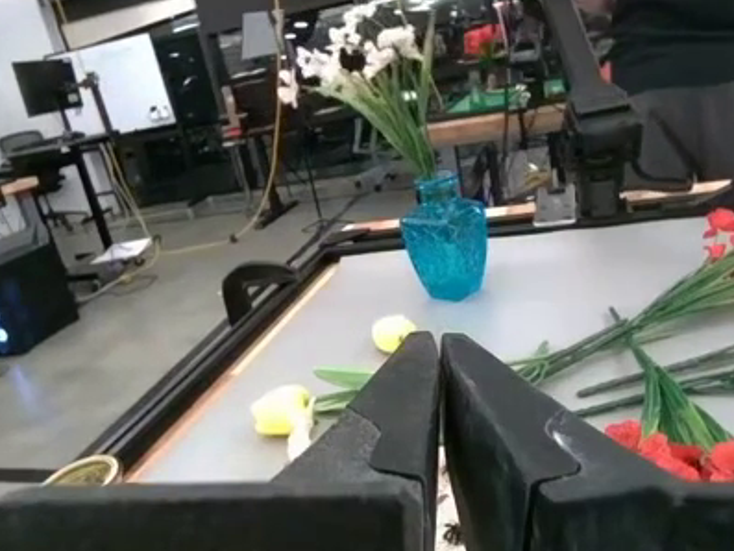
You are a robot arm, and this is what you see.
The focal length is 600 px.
(1) Distance, the spot at pixel [241, 243] to the person at [709, 32], in feet? No need to be exact.
Solution: About 12ft
(2) Distance, the spot at pixel [172, 117] to the blue vase at [444, 243], in feet? No need to be exact.
Solution: About 17ft
(3) Distance, the spot at pixel [54, 405] to the spot at pixel [13, 30], in feet? No need to be exact.
Solution: About 12ft
